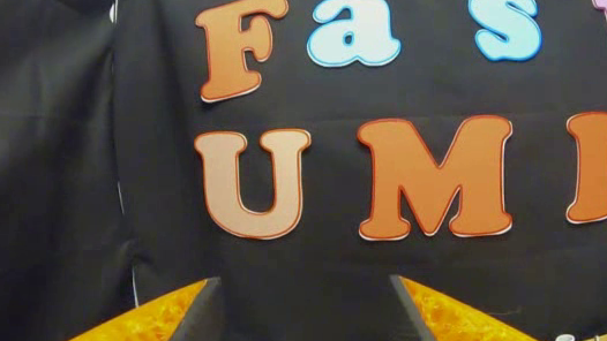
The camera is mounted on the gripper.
For this image, determine the depth of the surface at (422, 33).

I'd estimate 804mm.

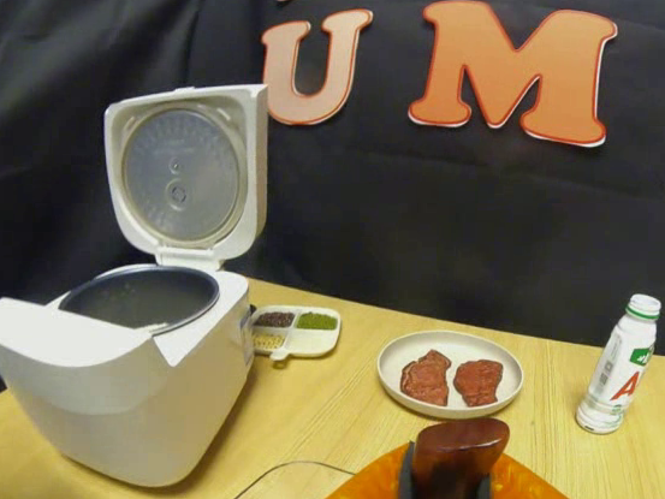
For this image, determine the depth of the dark wooden spoon at (456, 455).

I'd estimate 93mm.

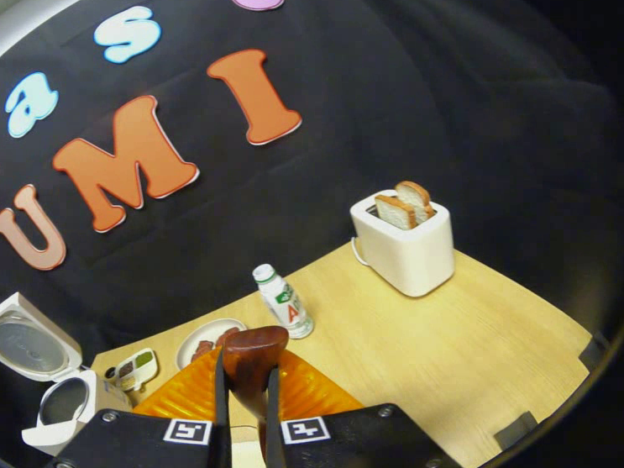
For this image, determine the depth of the wooden spoon at (251, 357).

I'd estimate 106mm.

